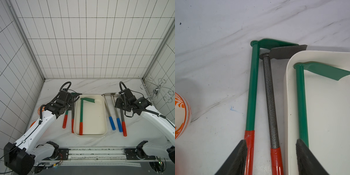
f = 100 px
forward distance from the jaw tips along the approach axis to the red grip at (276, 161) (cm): 7.0
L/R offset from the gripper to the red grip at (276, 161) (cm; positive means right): +2.4
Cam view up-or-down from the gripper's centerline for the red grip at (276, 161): down
